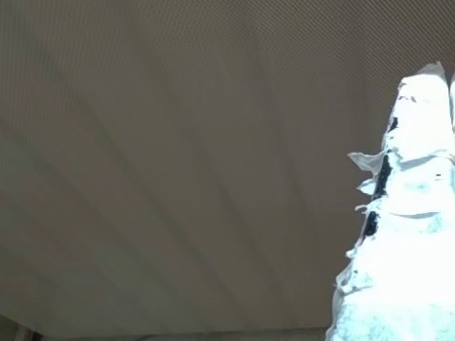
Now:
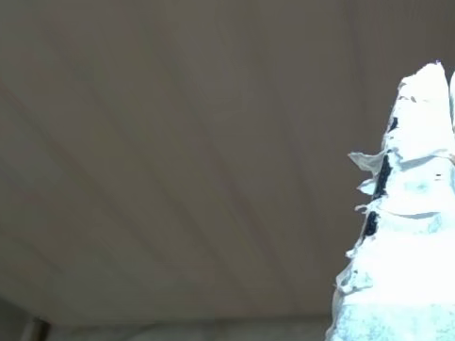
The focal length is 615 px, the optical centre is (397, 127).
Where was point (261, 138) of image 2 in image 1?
[255, 158]
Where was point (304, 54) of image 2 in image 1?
[300, 76]
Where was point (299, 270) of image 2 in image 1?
[294, 285]
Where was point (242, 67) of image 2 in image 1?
[236, 88]
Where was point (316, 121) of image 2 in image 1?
[313, 142]
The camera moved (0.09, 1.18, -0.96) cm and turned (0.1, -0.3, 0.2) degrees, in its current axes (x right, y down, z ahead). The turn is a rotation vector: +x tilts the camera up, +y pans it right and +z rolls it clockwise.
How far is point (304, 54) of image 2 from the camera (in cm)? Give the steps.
Same point in image 1: (300, 76)
Lens distortion: small
Without the rotation = (300, 76) rotated by (-0.1, 0.3, -0.2) degrees = (303, 77)
Disparity in y = 77 - 54 = 23 px
Pixels from centre = 77 - 127 = -50 px
Depth = (focal length * move down - pixels from centre * move ahead) / disparity = (615 * 1.18 - (-50) * (-0.96)) / 23 = (725.7 - 48) / 23 = 677.7 / 23 = 29.5 cm
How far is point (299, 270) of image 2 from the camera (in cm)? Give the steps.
Same point in image 1: (294, 285)
Lens distortion: small
Without the rotation = (294, 285) rotated by (-0.1, 0.3, -0.2) degrees = (298, 286)
Disparity in y = 286 - 270 = 16 px
Pixels from centre = 286 - 127 = 159 px
Depth = (focal length * move down - pixels from centre * move ahead) / disparity = (615 * 1.18 - 159 * (-0.96)) / 16 = (725.7 - (-152.64)) / 16 = 878.34 / 16 = 54.9 cm
